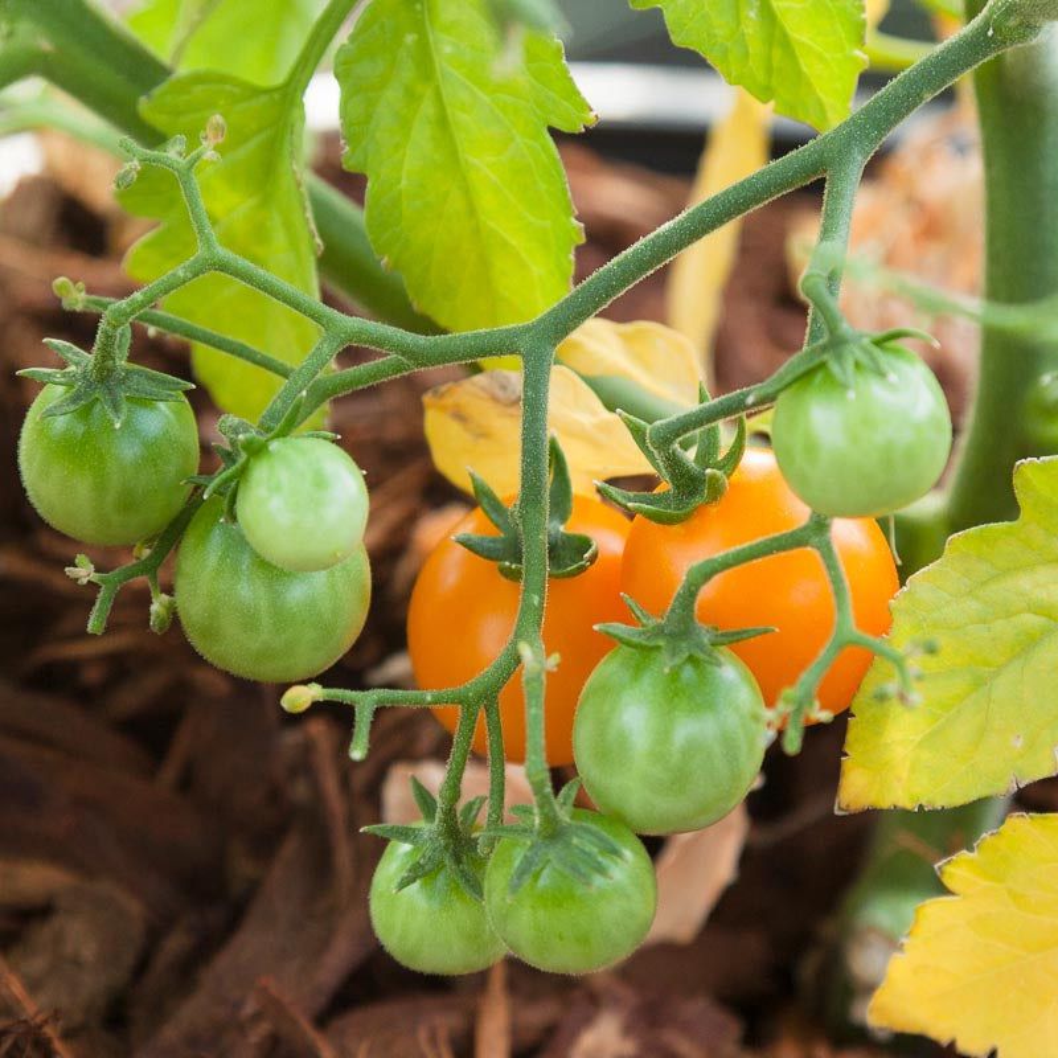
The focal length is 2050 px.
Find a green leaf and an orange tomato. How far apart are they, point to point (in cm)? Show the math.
Green leaf: pixel (238, 224), depth ≈ 28.7 cm
Orange tomato: pixel (770, 581), depth ≈ 23.6 cm
Offset in the image plane ≈ 8.4 cm
Depth offset = 28.7 − 23.6 = 5.1 cm
Distance = √(offset in the image plane² + depth offset²) = √(8.4² + 5.1²) = 9.8 cm
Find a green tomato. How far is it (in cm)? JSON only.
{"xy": [263, 603], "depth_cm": 22.5}
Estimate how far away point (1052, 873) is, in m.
0.242
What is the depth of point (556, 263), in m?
0.269
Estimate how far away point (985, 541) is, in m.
0.237
